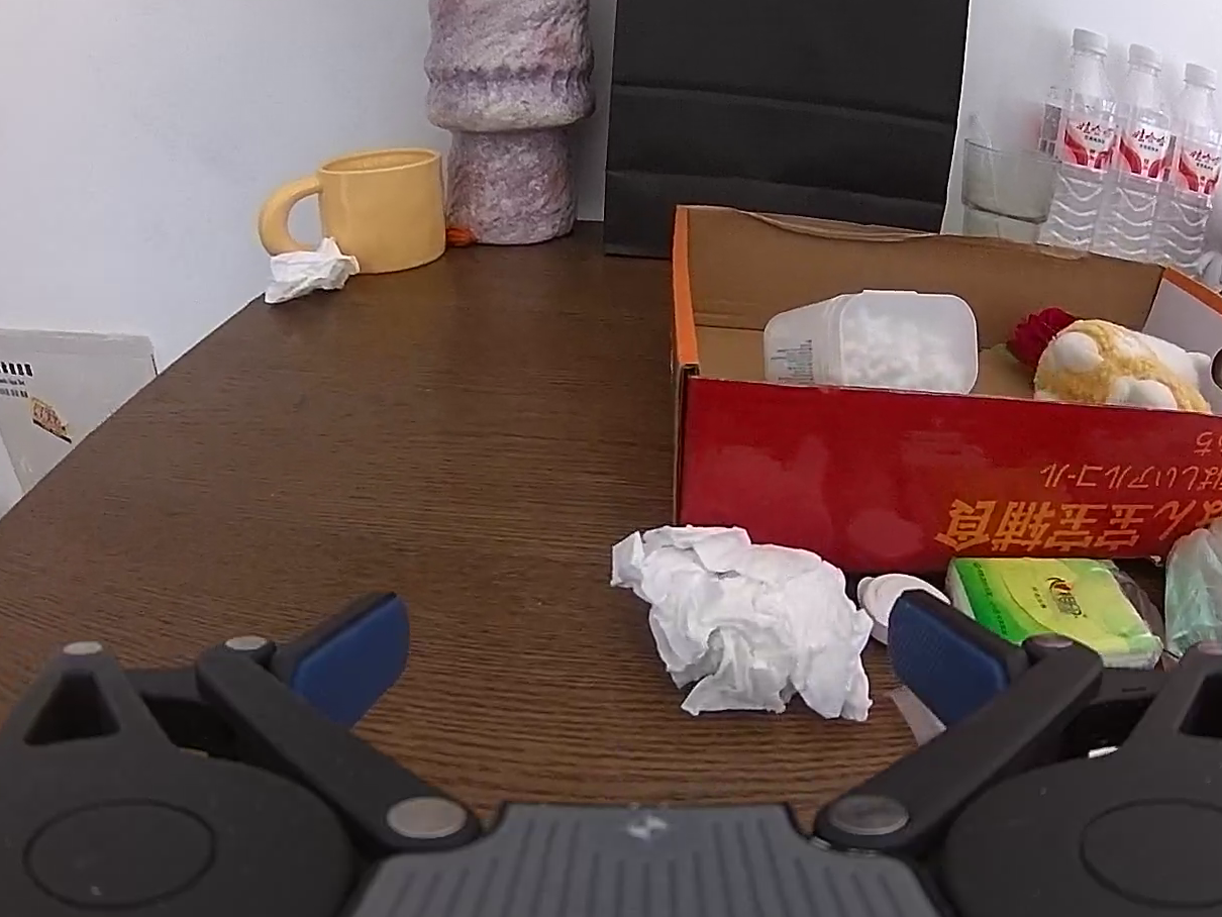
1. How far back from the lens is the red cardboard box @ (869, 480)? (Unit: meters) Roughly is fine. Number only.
0.22
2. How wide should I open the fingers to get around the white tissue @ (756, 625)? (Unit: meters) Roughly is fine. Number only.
0.06
